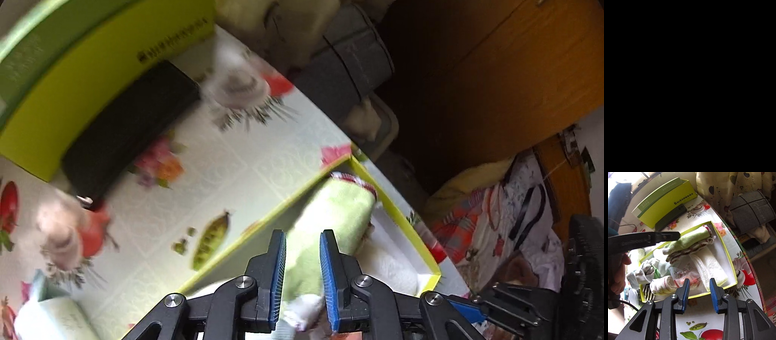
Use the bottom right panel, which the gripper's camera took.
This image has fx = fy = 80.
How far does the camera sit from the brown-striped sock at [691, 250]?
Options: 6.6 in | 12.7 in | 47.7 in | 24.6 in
6.6 in
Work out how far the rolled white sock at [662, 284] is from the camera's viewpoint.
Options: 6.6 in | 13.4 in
6.6 in
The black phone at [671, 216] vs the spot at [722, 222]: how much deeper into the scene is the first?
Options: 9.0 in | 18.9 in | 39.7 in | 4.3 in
4.3 in
